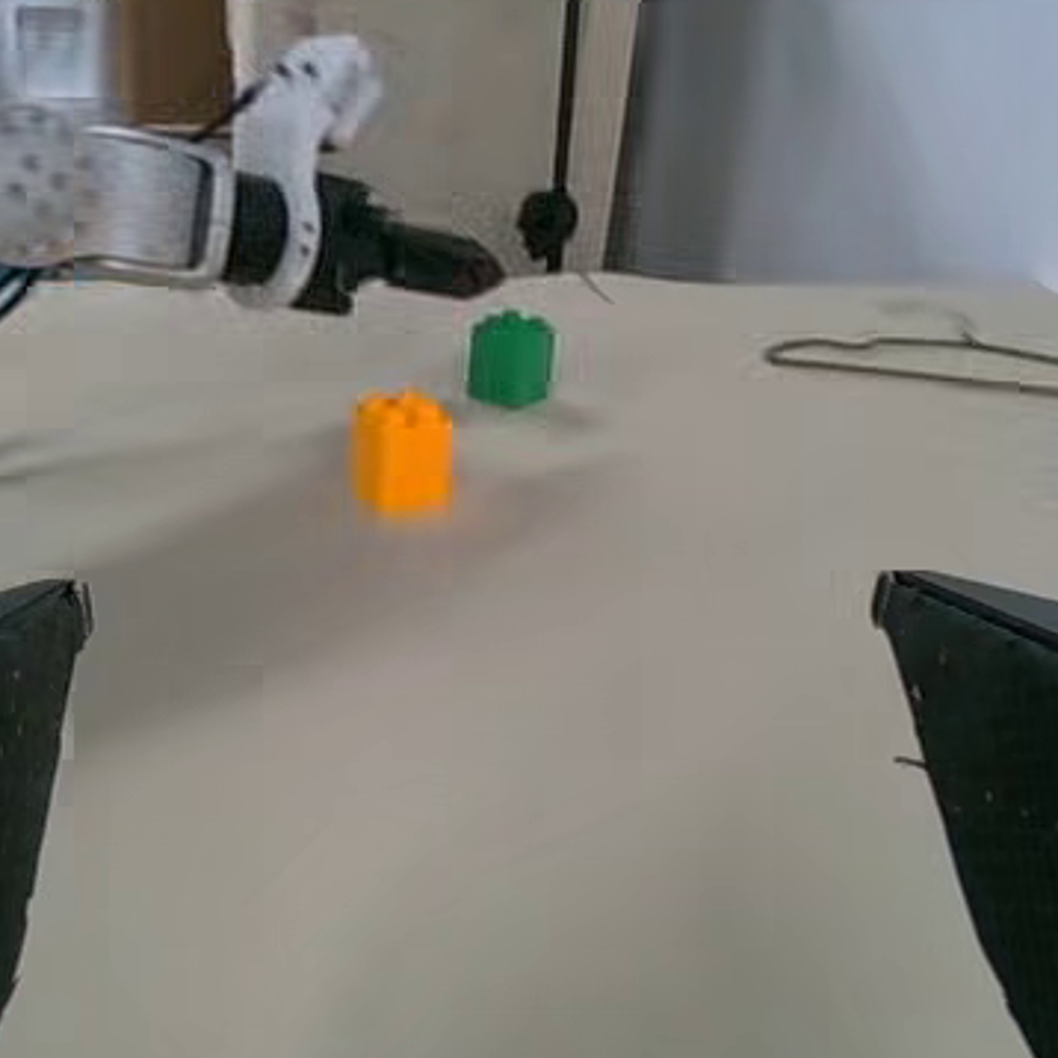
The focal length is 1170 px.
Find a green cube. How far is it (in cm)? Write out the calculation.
Location: (515, 347)
Edges: (508, 405), (516, 311)
Size in the image = √((516 - 508)² + (405 - 311)²) = 94 px
True size ≈ 4.9 cm
Distance = focal length × true size / size in the image = 1170 × 4.9 / 94 = 61.0 cm
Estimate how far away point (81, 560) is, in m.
0.427
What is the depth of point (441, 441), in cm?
47.8
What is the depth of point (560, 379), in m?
0.648
